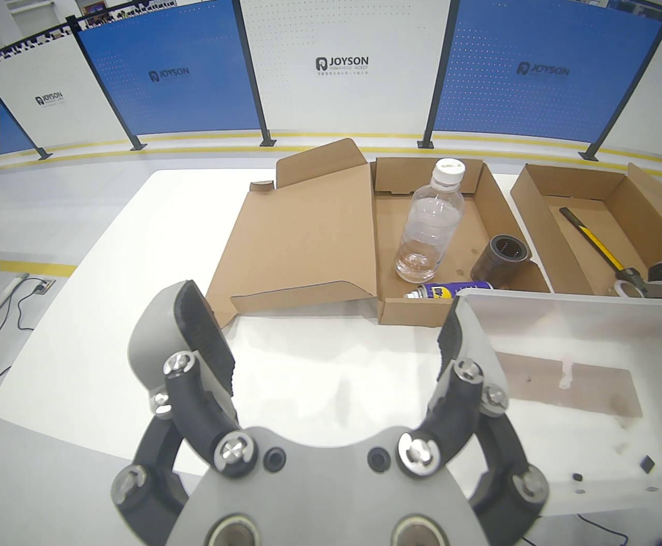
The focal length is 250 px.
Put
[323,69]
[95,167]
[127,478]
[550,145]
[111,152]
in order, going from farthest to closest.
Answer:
[111,152] > [95,167] > [550,145] > [323,69] > [127,478]

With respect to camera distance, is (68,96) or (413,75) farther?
(68,96)

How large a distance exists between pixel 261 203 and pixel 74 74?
318.7 centimetres

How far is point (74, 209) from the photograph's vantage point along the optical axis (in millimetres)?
1947

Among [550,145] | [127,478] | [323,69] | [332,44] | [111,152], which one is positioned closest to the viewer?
[127,478]

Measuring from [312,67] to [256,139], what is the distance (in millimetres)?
826

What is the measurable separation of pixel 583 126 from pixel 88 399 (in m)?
3.22

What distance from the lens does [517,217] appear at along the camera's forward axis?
0.47 m

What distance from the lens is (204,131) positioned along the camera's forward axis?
95.76 inches

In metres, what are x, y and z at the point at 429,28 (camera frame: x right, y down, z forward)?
(0.675, -1.679, 1.664)

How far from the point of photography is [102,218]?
1845mm

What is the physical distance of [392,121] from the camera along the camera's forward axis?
7.128 feet

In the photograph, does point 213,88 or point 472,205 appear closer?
point 472,205

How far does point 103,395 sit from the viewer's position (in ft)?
1.02

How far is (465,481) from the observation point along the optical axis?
0.792ft

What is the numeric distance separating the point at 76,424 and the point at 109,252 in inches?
12.85

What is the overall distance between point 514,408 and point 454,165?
0.29m

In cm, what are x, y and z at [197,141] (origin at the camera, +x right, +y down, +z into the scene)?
(-136.2, -135.1, 250.6)

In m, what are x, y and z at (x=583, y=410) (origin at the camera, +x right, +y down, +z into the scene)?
(0.308, 0.166, 0.272)

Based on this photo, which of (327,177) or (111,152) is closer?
(327,177)

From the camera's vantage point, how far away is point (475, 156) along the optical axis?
208.0 centimetres

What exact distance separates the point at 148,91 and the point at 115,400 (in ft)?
9.68

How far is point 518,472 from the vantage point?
0.205 ft
